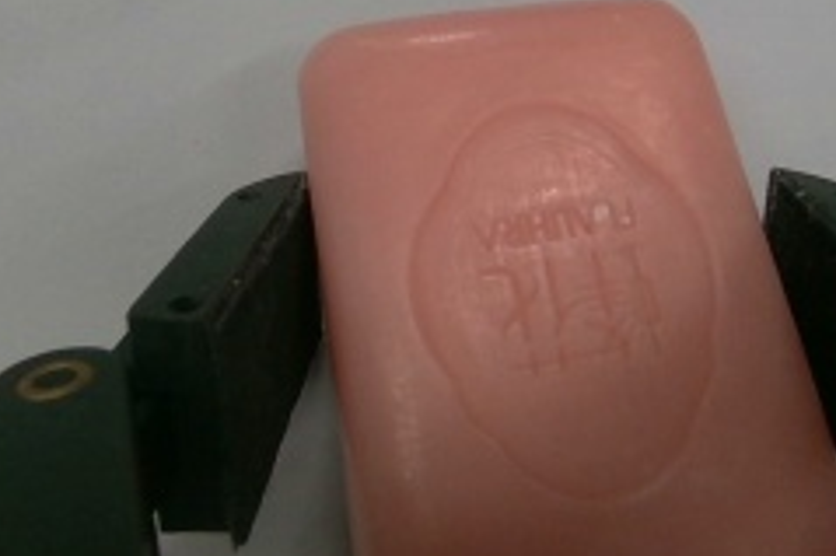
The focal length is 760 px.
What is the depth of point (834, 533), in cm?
7.2
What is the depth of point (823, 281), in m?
0.08
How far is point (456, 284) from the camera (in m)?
0.07
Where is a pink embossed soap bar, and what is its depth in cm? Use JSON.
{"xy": [592, 459], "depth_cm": 7.1}
